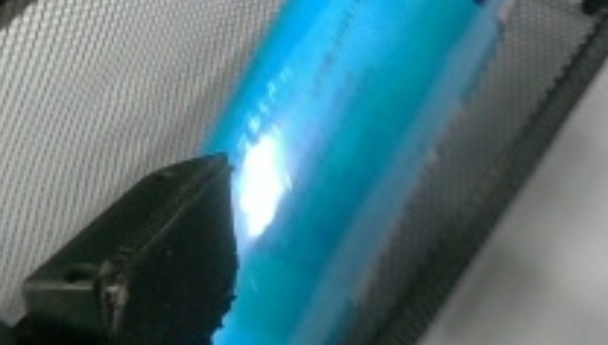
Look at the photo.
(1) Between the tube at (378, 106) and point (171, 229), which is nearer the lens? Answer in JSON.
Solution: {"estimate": "point (171, 229)"}
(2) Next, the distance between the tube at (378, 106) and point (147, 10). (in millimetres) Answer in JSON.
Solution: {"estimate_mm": 192}
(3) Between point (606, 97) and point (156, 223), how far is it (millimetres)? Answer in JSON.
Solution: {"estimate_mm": 224}
